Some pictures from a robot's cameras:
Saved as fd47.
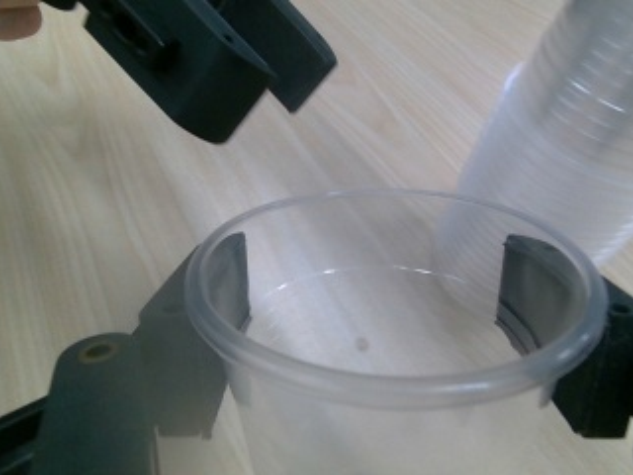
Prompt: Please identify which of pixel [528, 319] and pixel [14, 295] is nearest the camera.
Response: pixel [528, 319]

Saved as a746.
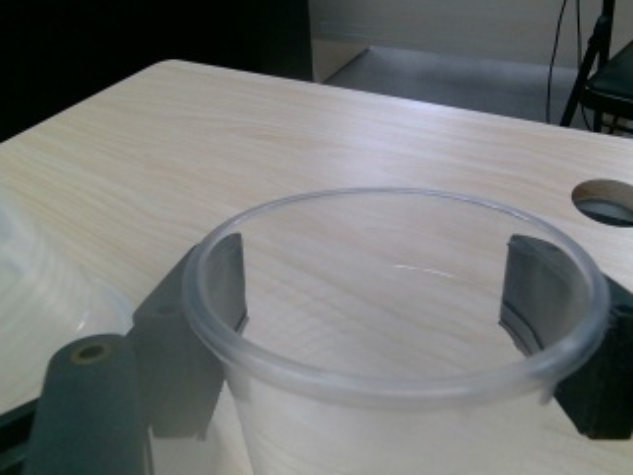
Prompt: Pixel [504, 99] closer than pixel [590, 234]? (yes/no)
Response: no

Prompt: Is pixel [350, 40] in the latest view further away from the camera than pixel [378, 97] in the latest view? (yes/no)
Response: yes

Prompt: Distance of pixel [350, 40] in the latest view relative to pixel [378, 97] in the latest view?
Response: 1.611 m

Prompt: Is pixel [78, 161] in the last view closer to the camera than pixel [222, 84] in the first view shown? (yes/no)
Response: no

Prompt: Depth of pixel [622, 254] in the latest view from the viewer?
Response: 0.247 m

